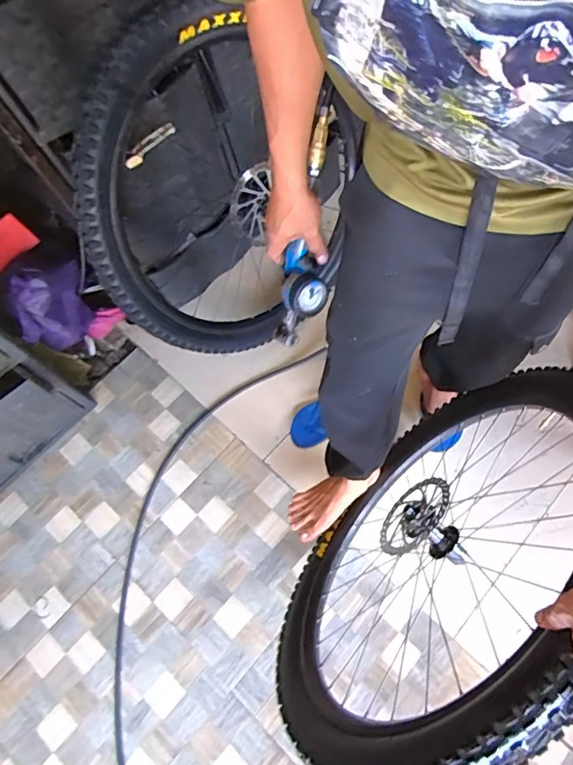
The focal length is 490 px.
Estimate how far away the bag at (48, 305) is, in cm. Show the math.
Opposite edges: (63, 262), (63, 352)
Physical size ≈ 21.6 cm
Size in the image = 352 − 262 = 90 px
Distance = focal length × physical size / size in the image = 490 × 21.6 / 90 = 117.6 cm
